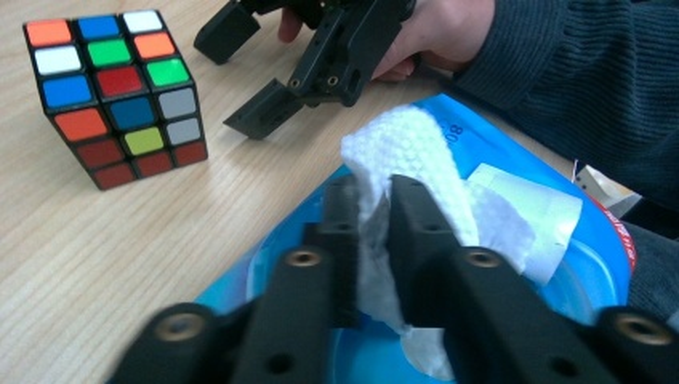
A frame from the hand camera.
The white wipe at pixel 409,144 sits 11.8 cm from the camera.
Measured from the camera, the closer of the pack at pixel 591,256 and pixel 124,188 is the pack at pixel 591,256.
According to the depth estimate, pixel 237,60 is 24.5 cm from the camera.
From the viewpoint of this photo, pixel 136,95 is 14.2 cm away.
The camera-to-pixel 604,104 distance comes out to 22.3 cm.
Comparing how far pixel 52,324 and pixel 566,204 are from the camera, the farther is pixel 52,324.
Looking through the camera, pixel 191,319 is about 5.9 cm away.
